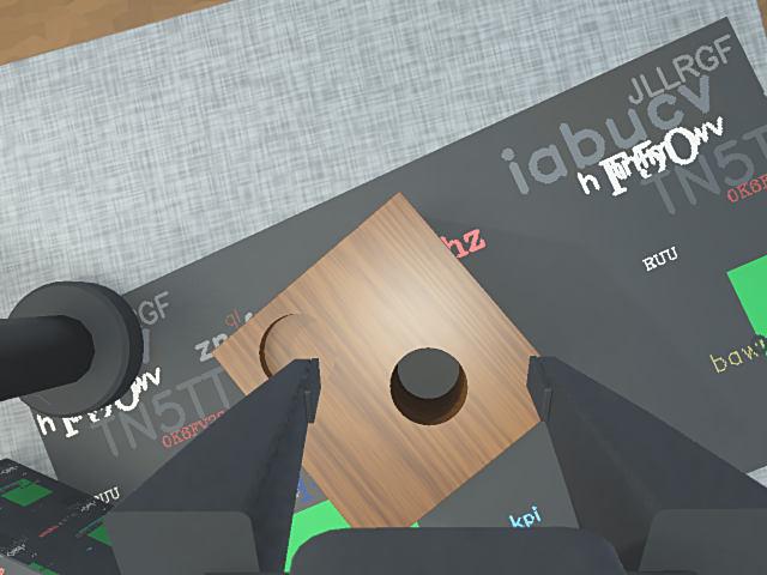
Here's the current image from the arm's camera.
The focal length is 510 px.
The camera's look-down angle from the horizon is 85 degrees.
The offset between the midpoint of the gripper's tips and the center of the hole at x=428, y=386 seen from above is 0.8 inches.
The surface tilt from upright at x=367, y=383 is 90 degrees.
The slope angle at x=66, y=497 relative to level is 90 degrees.
